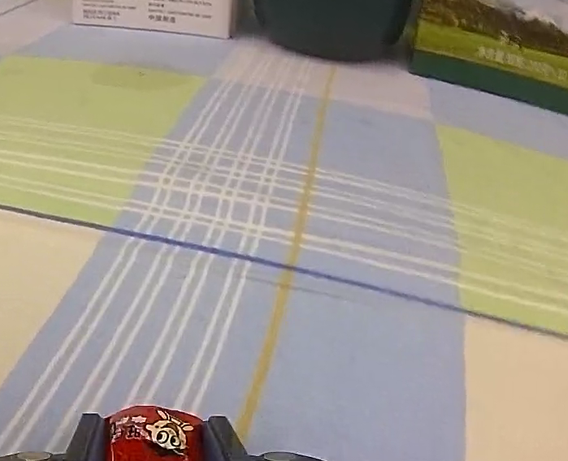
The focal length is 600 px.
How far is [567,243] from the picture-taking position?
288 mm

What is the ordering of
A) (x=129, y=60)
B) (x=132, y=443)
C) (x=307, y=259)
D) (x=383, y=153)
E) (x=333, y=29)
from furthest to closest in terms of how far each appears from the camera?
(x=333, y=29)
(x=129, y=60)
(x=383, y=153)
(x=307, y=259)
(x=132, y=443)

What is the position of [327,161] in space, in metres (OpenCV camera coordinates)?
(0.023, -0.036, 0.317)

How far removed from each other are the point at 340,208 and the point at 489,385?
0.110m

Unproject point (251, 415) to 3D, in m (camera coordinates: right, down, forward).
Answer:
(-0.009, 0.056, 0.181)

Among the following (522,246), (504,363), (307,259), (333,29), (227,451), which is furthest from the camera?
(333,29)

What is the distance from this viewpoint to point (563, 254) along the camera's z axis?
0.280 m

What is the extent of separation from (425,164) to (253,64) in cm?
15.8

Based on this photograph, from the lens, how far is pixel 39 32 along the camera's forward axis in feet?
1.471

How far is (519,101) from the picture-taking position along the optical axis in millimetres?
445

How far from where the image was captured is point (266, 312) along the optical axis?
219mm

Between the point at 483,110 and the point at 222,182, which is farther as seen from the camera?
the point at 483,110

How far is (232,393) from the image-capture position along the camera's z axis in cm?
18.7

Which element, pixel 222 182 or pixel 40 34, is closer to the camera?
pixel 222 182

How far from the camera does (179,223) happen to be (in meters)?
0.256

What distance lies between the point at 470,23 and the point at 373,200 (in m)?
0.220

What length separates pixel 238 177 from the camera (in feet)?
0.953

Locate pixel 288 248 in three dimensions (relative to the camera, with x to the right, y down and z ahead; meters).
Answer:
(0.002, 0.007, 0.251)

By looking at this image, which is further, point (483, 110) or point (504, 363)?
point (483, 110)

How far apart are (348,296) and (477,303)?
0.183 feet

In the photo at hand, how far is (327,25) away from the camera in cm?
43.8

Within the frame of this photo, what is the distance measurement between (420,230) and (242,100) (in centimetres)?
14.9

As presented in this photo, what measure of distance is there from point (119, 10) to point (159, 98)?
6.12 inches
